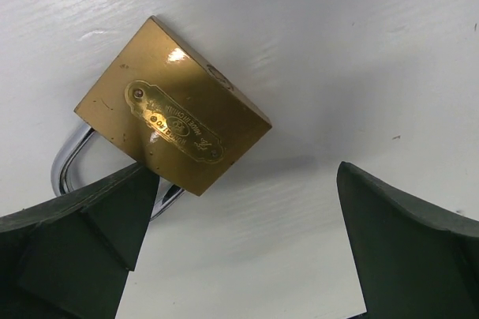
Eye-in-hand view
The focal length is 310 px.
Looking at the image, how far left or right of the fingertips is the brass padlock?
3.4 cm to the left
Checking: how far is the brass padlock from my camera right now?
~12.3 cm
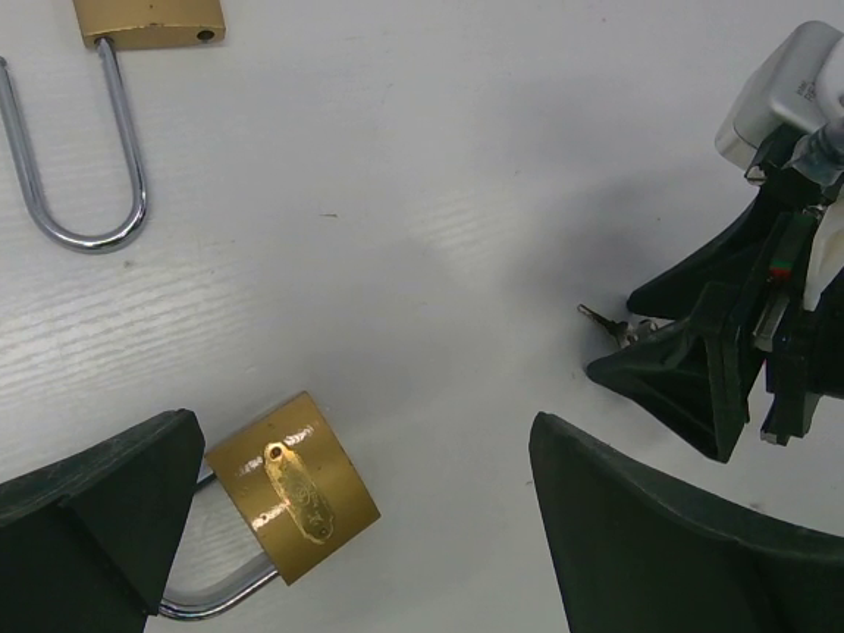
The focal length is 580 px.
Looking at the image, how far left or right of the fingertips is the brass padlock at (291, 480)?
3.3 cm to the left
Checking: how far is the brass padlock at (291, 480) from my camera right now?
~23.9 cm
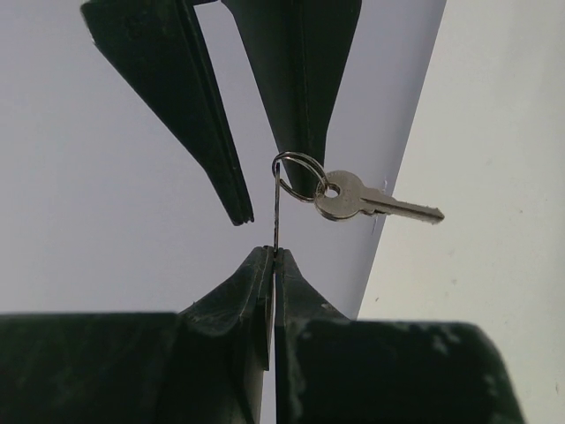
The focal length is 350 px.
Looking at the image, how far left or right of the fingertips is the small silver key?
2.9 cm to the right
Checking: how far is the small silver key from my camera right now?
~12.3 cm
